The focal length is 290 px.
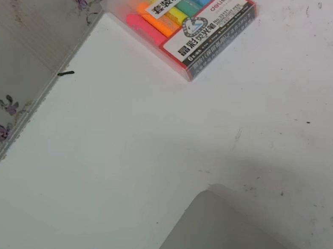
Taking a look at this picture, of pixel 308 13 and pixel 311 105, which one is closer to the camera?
pixel 311 105

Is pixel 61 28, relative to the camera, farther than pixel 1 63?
Yes

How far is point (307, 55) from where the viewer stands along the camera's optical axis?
0.786 ft

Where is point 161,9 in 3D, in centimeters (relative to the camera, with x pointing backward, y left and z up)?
(-31.1, 0.3, 11.5)

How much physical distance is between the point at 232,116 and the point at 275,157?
0.051m

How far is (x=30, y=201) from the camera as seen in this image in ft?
0.915

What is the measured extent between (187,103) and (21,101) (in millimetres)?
209

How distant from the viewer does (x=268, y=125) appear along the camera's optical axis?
0.225 m

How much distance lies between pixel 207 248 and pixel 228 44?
0.573 ft

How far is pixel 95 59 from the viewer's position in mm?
333

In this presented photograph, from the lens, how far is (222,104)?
251 mm

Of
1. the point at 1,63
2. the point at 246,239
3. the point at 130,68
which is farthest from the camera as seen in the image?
the point at 1,63

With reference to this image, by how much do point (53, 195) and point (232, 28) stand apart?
8.12 inches

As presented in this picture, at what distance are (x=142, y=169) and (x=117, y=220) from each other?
0.039m

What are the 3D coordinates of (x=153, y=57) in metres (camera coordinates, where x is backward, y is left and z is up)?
(-0.305, 0.010, 0.065)

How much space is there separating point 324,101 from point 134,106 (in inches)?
6.78

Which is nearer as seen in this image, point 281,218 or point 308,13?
point 281,218

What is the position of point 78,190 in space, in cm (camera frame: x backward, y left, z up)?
(-26.7, 6.6, -5.0)

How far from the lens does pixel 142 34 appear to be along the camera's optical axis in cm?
30.4

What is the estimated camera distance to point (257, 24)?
27.8cm

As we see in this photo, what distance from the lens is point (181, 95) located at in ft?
0.889

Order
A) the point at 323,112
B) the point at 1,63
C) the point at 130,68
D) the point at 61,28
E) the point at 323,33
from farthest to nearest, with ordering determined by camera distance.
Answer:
the point at 61,28
the point at 1,63
the point at 130,68
the point at 323,33
the point at 323,112

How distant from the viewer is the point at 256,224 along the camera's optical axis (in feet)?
0.645
